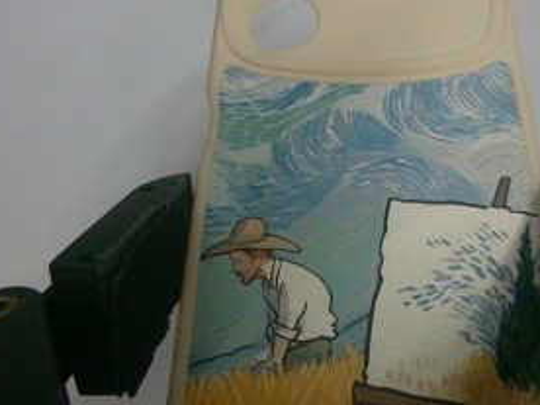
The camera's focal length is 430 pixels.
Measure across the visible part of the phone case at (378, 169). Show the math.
Physical span: about 7.1 cm
Endpoints: (200, 169), (539, 169)
Apparent span = 539 - 200 = 339 px
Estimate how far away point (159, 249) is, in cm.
7.5
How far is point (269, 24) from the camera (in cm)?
21.8
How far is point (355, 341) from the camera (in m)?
0.07
